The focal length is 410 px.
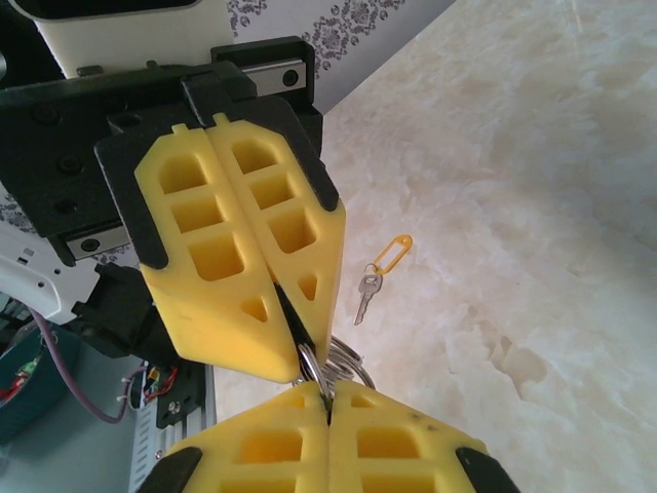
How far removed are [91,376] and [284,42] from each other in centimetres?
66.3

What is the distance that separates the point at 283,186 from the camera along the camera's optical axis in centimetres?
10.7

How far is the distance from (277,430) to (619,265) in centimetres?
28.5

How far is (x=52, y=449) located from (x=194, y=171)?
2.242 feet

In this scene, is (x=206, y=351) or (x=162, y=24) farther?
(x=162, y=24)

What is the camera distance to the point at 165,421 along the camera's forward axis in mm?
454

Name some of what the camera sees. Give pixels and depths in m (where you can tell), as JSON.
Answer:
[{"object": "keyring", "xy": [348, 359]}, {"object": "keys", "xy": [364, 293], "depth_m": 0.391}]

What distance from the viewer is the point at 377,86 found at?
610 mm

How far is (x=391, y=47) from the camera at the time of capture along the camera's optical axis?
2.210ft

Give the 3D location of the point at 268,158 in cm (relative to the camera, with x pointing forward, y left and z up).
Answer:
(11.1, 1.7, 2.5)

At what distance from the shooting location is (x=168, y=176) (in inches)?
3.92

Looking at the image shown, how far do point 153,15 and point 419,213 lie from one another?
1.071 ft

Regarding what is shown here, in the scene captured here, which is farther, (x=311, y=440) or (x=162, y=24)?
(x=162, y=24)

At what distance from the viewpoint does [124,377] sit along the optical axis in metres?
0.574

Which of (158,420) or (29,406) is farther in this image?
(29,406)

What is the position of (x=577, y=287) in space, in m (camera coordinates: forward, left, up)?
(0.277, -0.172, -0.025)

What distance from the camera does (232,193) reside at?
3.88 inches

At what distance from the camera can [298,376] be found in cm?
9.2
